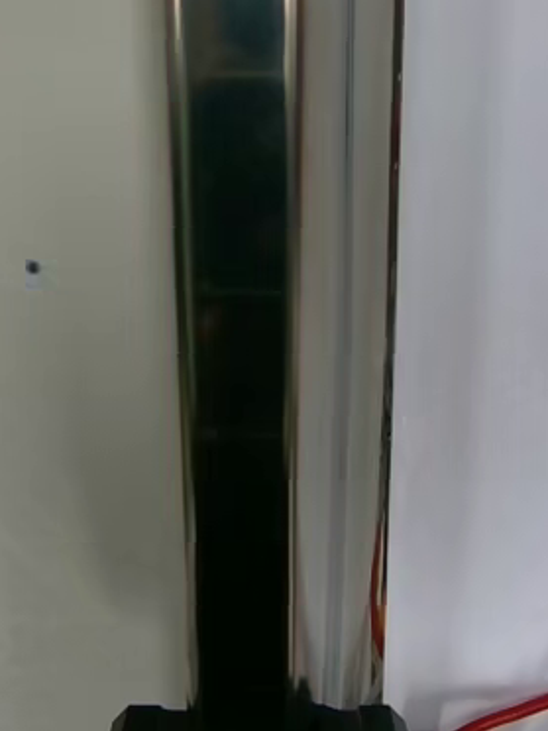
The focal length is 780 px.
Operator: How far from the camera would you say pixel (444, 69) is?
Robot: 91 mm
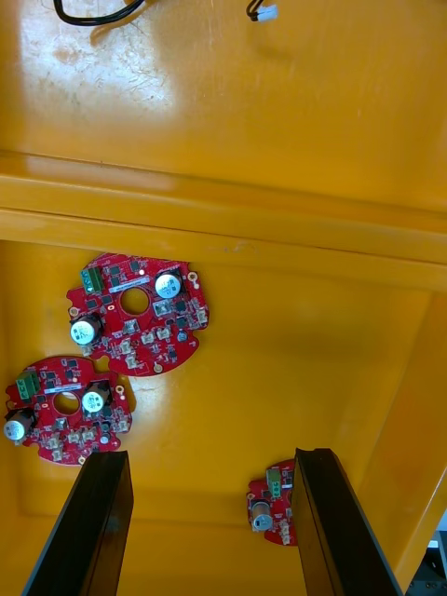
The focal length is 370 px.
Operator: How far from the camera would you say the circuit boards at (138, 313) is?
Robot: 252 mm
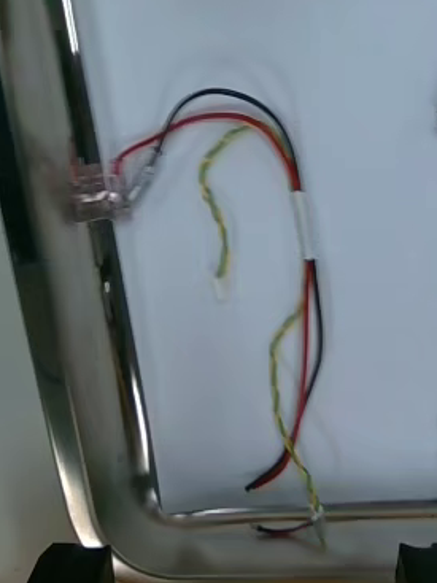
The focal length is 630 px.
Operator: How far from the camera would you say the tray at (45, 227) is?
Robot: 211 mm
